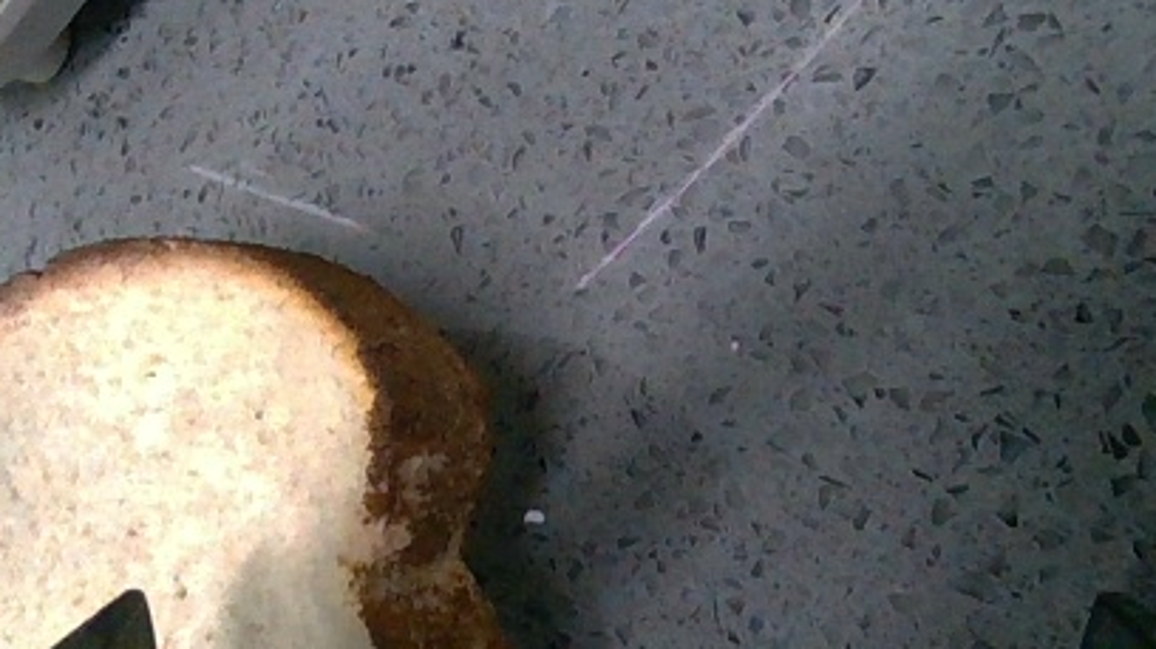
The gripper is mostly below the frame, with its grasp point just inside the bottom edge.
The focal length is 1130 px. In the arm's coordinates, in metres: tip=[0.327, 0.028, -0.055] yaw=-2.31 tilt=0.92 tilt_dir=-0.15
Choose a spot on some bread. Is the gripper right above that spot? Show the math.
Bread: pixel (228, 432)
Spot straight below the gripper: (726, 619)
Error right in the picture ≈ -0.040 m
Error up in the picture ≈ 0.019 m
Picture right, in the arm's axes = (cos(yaw), sin(yaw)) = (cos(-2.31), sin(-2.31)) = (-0.674, -0.739)
Picture up, in the arm's axes = (-sin(yaw), cos(yaw)) = (0.739, -0.674)
Move = error right × picture right + error up × picture up = -0.040 × (-0.674, -0.739) + 0.019 × (0.739, -0.674) = (0.041, 0.017) m
New position = tip + move = (0.327, 0.028) + (0.041, 0.017) = (0.368, 0.045) m
Length of the move = √(0.041² + 0.017²) = 0.044 m
Lined up (within 0.02 m)? 0.044 ≥ 0.02, so no
